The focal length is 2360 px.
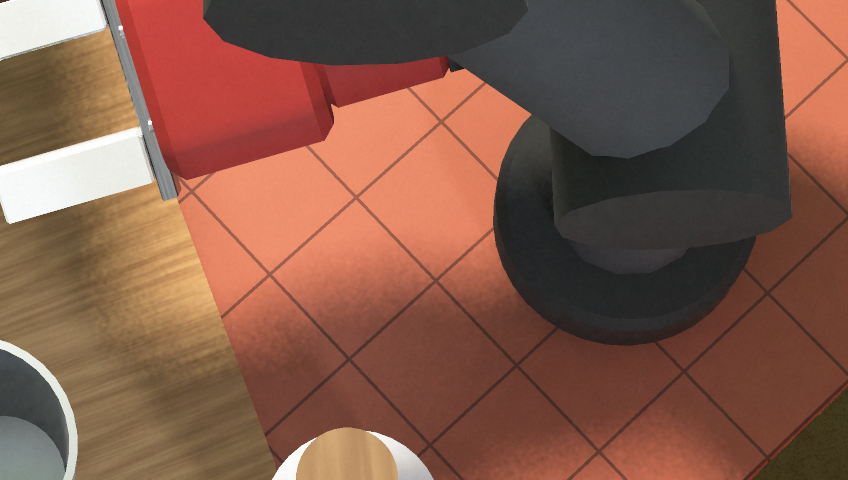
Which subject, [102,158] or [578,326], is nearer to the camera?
[102,158]

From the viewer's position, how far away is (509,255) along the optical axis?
91.3 centimetres

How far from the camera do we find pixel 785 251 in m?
0.947

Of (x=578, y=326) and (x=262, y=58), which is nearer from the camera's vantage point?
(x=262, y=58)

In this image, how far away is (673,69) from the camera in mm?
713

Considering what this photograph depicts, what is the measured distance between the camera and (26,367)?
2.796ft

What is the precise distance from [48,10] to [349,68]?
10.6cm

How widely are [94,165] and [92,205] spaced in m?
0.127

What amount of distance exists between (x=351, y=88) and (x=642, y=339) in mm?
180

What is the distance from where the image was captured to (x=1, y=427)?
3.022ft

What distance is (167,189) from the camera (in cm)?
83.1

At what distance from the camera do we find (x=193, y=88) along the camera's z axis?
806 mm

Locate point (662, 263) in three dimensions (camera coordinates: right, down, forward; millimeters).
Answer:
(91, 9, 901)

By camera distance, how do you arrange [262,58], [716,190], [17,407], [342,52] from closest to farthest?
[342,52] < [716,190] < [262,58] < [17,407]

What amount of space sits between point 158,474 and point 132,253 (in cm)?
9.0

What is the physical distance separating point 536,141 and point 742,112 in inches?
6.94

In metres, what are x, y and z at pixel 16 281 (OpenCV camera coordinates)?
(-0.162, 0.017, 0.940)

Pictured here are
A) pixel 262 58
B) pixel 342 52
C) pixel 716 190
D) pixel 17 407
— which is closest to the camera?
pixel 342 52

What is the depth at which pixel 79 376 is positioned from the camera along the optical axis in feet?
3.053

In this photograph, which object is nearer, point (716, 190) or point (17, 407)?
point (716, 190)

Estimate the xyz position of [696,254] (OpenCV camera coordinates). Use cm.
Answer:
(10.5, 0.6, 91.0)

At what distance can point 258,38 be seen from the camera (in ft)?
1.924
